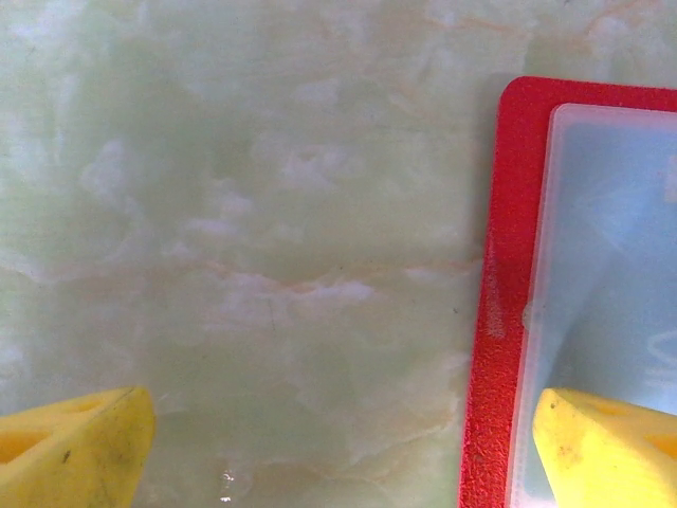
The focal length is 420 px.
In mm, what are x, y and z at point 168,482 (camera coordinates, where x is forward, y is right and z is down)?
(99, -41, 55)

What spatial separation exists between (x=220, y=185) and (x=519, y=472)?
3.89 inches

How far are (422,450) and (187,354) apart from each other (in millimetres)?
61

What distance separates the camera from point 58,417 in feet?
0.24

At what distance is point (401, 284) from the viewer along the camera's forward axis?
9.9 centimetres

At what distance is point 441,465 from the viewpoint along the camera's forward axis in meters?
0.10

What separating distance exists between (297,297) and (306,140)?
3.8 cm

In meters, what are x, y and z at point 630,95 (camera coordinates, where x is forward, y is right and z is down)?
(0.097, 0.069, -0.037)

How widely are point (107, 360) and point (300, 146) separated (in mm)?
70

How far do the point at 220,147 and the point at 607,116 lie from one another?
0.304ft

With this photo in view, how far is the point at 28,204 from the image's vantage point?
0.332 feet

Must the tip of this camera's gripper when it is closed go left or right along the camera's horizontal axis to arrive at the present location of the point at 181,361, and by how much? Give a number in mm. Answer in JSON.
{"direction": "left", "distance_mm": 39}

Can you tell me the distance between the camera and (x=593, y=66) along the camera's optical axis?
10.0 cm

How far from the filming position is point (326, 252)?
100 mm

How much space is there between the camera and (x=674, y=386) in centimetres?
9.7

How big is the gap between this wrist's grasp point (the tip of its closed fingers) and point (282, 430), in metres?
0.02

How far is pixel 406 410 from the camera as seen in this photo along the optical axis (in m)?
0.10

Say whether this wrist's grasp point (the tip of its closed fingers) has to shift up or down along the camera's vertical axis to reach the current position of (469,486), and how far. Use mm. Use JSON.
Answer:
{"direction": "down", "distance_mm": 25}

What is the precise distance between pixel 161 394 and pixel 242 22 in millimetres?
93

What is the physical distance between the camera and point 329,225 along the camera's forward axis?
100 mm

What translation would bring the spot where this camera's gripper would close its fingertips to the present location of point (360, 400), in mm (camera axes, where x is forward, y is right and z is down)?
(3, 4, 5)

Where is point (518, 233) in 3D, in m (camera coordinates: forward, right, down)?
(0.098, 0.043, -0.005)
